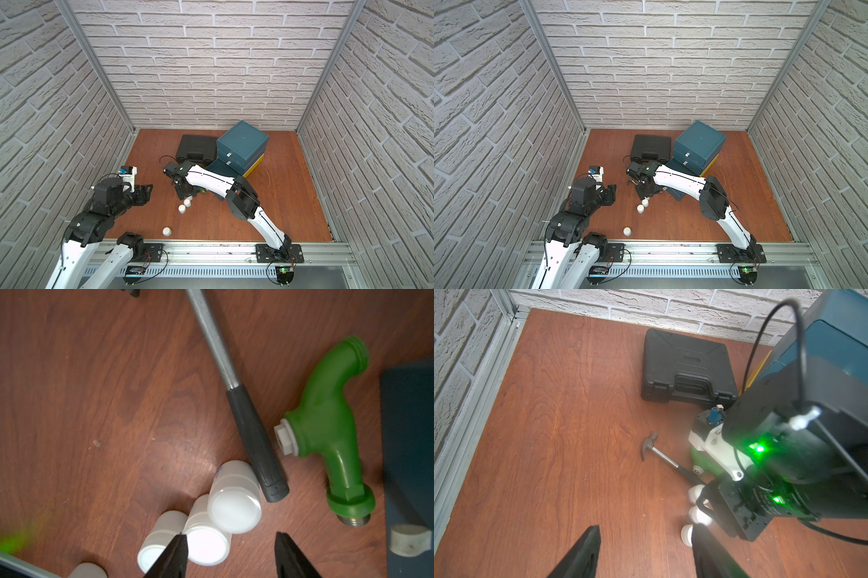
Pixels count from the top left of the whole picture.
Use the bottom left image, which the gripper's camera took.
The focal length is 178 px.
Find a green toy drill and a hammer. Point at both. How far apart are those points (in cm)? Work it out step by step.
Green toy drill: pixel (325, 430), depth ~ 10.3 cm
Hammer: pixel (251, 436), depth ~ 11.5 cm
Gap in the image plane ~ 4.2 cm
Depth gap = 11.5 - 10.3 = 1.2 cm
Total distance = sqrt(gap in the image plane**2 + depth gap**2) = sqrt(4.2**2 + 1.2**2) = 4.4 cm
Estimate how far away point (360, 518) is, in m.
0.116
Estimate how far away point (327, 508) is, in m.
0.144
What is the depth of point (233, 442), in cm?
12.9
